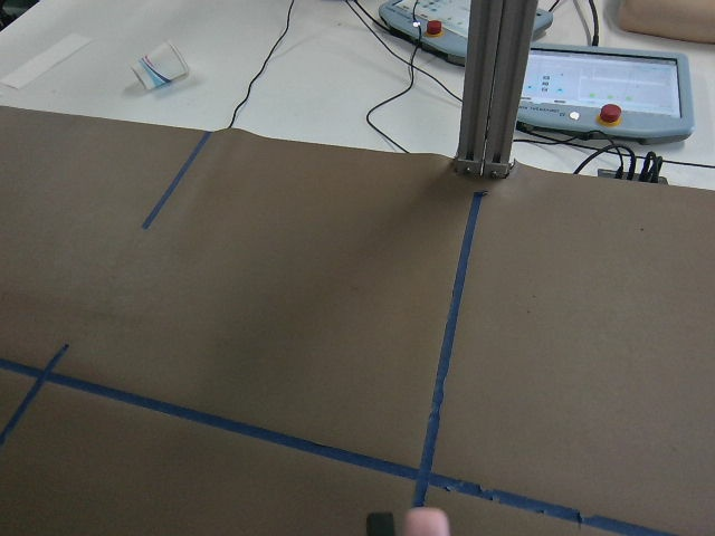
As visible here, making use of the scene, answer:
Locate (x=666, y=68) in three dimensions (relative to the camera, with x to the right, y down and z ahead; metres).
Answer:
(0.519, -0.334, 0.869)

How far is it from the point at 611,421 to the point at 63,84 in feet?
3.806

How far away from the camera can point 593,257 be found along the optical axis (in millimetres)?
565

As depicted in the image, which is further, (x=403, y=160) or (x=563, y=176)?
(x=403, y=160)

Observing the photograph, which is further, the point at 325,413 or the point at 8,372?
the point at 8,372

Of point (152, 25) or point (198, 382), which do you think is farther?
point (152, 25)

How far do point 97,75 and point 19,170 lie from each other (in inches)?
16.51

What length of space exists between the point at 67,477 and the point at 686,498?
1.754 ft

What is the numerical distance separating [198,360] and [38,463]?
6.66 inches

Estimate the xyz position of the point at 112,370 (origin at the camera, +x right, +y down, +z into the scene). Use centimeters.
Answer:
(-25.7, 10.8, 53.7)

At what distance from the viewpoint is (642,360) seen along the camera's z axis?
48.9 cm

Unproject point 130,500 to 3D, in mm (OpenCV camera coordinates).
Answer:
(-202, 207, 454)

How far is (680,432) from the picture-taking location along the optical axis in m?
0.446

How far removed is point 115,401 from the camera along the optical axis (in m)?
0.514

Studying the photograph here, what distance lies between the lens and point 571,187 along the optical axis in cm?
63.1

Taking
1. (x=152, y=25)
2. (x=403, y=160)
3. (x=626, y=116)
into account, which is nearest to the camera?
(x=403, y=160)

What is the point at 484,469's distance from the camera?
44.3 centimetres

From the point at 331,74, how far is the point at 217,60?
25.5cm

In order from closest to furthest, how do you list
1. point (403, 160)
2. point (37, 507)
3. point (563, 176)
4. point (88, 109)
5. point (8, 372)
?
point (37, 507) → point (8, 372) → point (563, 176) → point (403, 160) → point (88, 109)

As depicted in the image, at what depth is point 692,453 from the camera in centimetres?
43.5

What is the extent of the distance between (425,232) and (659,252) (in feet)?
0.836

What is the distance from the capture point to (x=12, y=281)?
0.623 meters

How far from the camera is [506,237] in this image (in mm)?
593
